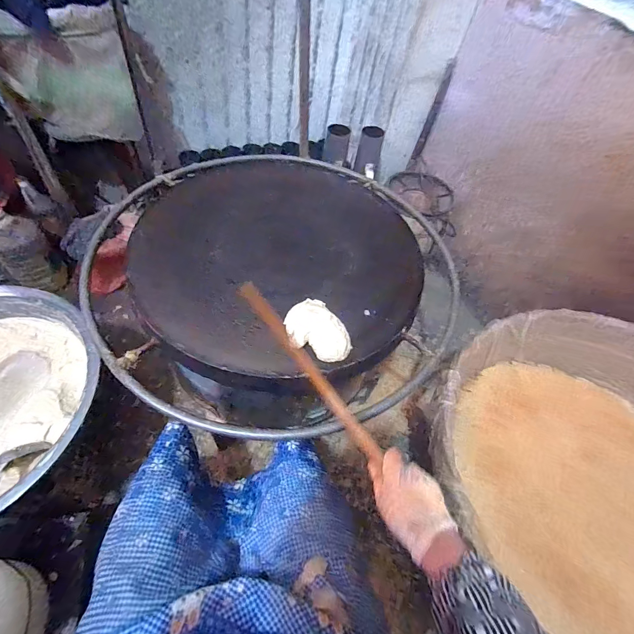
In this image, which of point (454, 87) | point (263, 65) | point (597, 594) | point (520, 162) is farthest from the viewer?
point (263, 65)

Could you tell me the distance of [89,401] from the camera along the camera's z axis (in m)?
0.65

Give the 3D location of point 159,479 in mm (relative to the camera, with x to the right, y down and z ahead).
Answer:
(-245, 251, 508)

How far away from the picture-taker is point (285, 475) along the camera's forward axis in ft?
1.87

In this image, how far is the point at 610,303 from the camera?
989 mm

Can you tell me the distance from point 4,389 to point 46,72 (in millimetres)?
877

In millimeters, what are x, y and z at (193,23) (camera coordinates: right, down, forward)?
(-444, -1045, 1196)

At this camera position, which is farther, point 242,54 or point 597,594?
point 242,54

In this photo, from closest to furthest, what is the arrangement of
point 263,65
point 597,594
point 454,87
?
point 597,594 < point 454,87 < point 263,65

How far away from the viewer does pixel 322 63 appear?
1490 mm

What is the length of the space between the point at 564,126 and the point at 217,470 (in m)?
1.38

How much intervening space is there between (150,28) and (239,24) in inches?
12.43

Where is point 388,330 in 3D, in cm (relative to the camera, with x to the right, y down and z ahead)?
(13.5, 2.8, 65.9)

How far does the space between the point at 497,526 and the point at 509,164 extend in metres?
1.07

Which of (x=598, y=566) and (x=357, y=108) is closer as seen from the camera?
(x=598, y=566)

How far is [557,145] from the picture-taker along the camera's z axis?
101.0cm

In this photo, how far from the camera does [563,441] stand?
823 mm

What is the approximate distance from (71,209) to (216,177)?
2.304 ft

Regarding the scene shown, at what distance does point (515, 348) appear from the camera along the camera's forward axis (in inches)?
35.06

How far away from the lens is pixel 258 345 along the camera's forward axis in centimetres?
59.6

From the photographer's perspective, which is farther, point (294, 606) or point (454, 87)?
point (454, 87)

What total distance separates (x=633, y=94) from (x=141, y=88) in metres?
1.50

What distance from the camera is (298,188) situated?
33.64 inches
